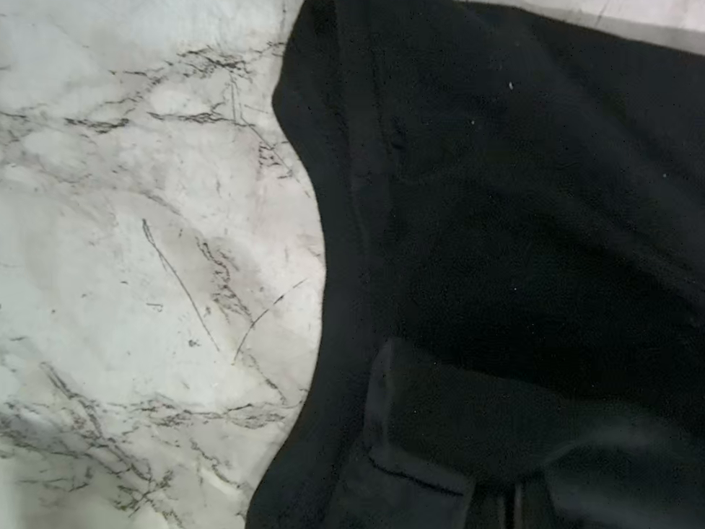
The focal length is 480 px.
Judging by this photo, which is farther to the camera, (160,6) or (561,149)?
(160,6)

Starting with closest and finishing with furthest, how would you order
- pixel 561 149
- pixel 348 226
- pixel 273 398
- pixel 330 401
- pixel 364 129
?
pixel 561 149, pixel 364 129, pixel 348 226, pixel 330 401, pixel 273 398

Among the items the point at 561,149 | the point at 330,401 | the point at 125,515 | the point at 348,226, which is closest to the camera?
the point at 561,149

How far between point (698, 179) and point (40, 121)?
0.27m

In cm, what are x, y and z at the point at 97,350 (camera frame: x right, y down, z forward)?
(-10.9, 3.4, 27.2)

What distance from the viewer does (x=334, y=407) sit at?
0.22m

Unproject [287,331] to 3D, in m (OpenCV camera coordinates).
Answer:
(-0.024, 0.026, 0.228)

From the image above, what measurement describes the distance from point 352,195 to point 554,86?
0.08 m

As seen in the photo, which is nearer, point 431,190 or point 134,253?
point 431,190

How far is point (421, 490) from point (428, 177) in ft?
0.37

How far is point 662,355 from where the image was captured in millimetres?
150

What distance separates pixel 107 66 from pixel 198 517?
0.19 m

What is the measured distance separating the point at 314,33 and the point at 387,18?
0.03m

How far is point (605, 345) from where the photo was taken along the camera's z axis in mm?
158

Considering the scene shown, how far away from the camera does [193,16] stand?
0.704 ft

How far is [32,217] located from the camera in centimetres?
27.1

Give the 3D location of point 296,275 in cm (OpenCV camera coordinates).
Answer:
(-2.0, 0.4, 22.1)

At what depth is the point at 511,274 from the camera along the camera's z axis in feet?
0.56

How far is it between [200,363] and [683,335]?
20.4cm

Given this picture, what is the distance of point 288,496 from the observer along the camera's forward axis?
231mm

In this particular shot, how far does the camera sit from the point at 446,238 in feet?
0.58

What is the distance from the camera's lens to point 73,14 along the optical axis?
0.781ft
